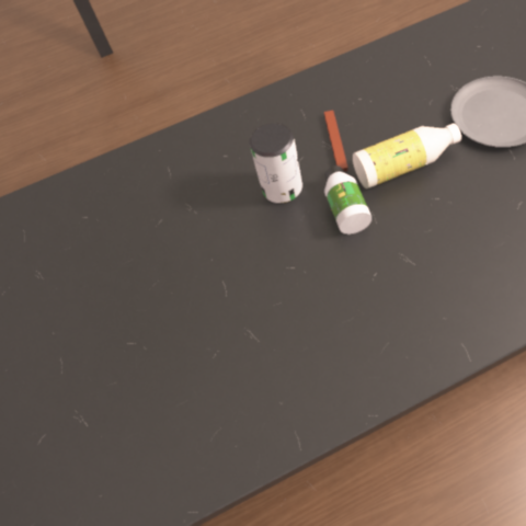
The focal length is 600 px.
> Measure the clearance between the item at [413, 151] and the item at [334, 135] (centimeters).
1.1
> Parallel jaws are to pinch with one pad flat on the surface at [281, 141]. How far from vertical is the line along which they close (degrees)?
1
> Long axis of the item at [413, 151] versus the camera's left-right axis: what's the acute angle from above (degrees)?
21
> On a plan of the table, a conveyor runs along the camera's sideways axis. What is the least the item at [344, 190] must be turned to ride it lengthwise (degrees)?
75
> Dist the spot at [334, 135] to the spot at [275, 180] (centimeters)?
16.8
